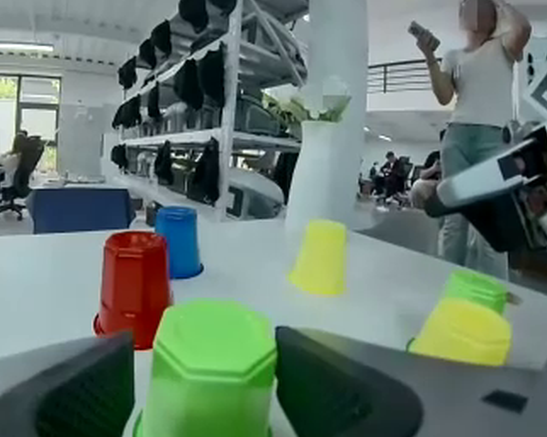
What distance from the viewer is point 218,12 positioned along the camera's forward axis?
1094 mm

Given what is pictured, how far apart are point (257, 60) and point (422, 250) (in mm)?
1148

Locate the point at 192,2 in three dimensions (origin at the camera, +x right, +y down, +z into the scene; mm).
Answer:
(-340, -1092, 1002)

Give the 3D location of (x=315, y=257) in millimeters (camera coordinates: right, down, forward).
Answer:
(49, 45, 307)

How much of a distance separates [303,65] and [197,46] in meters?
0.640

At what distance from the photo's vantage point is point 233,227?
1.769 ft

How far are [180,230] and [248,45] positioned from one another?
1.085 metres

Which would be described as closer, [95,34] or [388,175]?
[95,34]

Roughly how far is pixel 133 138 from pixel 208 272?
238.2 centimetres

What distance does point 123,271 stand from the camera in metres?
0.150

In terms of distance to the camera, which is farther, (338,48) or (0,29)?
(0,29)

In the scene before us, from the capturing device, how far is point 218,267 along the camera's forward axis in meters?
0.334

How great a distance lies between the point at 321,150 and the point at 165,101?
1.567 m

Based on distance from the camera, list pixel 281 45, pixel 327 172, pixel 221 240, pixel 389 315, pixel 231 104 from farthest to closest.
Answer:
pixel 281 45 > pixel 231 104 > pixel 327 172 > pixel 221 240 > pixel 389 315

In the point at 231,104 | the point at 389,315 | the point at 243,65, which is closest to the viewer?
the point at 389,315

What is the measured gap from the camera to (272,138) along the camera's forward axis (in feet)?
4.093

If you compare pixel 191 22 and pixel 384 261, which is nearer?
pixel 384 261

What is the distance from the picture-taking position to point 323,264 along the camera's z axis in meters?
0.303

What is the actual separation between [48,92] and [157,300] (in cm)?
512.8

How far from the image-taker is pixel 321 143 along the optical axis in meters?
0.526

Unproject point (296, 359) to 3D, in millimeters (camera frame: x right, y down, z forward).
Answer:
(10, 48, 85)

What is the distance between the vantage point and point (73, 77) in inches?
125.56

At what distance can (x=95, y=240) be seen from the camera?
337 millimetres
